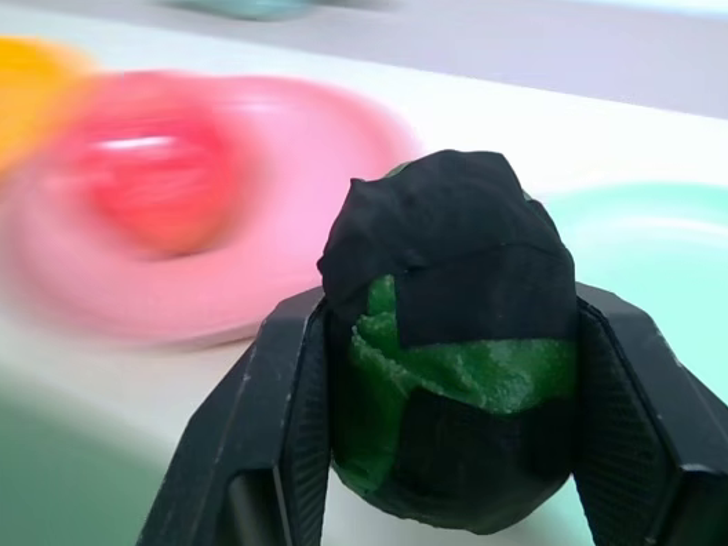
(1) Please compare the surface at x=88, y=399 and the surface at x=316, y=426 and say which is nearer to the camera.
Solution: The surface at x=316, y=426
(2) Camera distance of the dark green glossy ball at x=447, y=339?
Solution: 71 millimetres
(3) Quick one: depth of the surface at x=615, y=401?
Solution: 66 millimetres
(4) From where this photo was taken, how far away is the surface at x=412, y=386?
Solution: 70 millimetres
